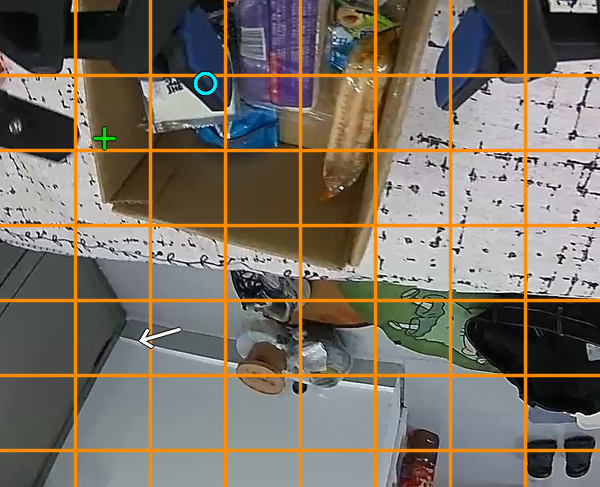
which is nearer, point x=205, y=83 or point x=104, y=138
point x=205, y=83
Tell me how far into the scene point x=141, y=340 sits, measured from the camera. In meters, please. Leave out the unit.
1.526
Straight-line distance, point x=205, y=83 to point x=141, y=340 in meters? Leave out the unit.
1.535
